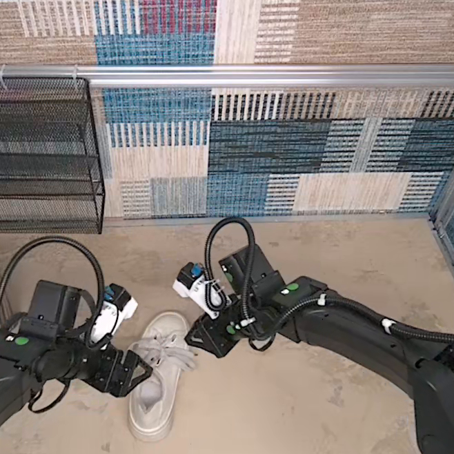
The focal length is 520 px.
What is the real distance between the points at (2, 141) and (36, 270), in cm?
27.9
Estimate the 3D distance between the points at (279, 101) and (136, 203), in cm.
39.3
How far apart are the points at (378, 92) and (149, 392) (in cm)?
72.3
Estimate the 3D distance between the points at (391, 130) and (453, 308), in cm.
39.2
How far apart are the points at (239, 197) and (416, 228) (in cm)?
42.1
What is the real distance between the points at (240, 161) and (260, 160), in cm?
4.4
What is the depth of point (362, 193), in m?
1.219
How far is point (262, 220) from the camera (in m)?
1.265
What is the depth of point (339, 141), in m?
1.119
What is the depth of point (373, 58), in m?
0.965
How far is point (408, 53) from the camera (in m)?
0.959
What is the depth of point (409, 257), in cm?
116.2
